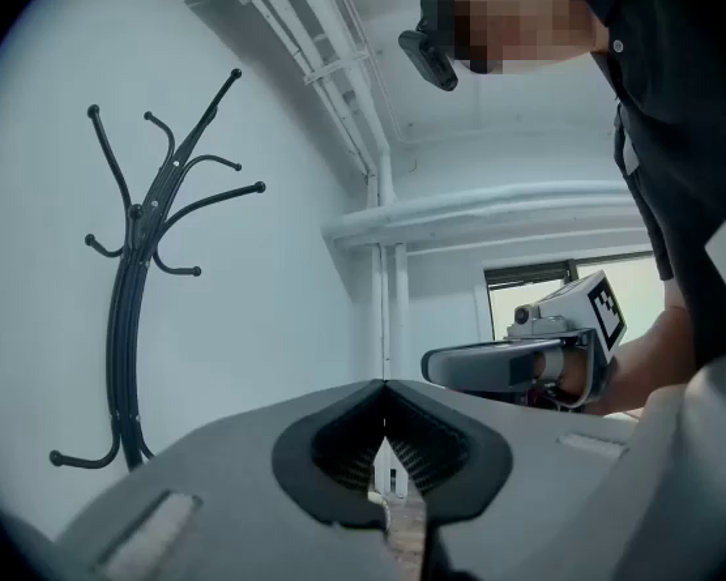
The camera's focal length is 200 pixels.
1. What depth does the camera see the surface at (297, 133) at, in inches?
44.6 in
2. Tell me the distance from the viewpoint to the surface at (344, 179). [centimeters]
178.1 cm
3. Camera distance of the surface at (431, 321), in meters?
1.424 m
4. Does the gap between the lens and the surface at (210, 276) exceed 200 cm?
No
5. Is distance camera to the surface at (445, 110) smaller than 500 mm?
No
